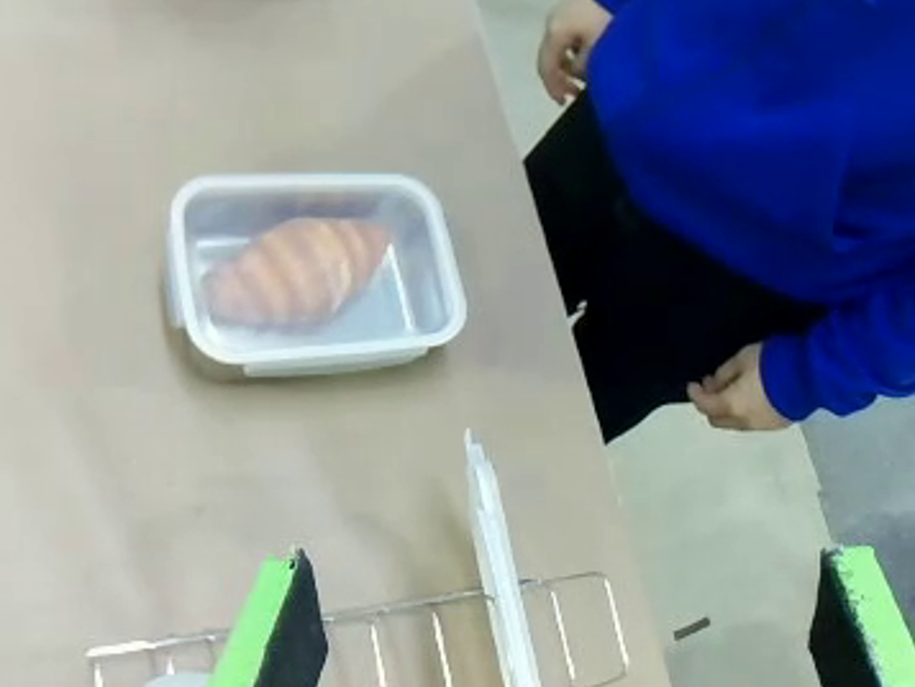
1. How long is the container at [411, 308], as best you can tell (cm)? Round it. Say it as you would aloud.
Twenty centimetres.
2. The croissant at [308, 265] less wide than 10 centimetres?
Yes.
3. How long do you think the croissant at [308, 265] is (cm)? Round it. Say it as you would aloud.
Eleven centimetres.
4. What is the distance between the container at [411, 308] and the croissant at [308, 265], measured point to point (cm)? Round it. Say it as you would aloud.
Nine centimetres.
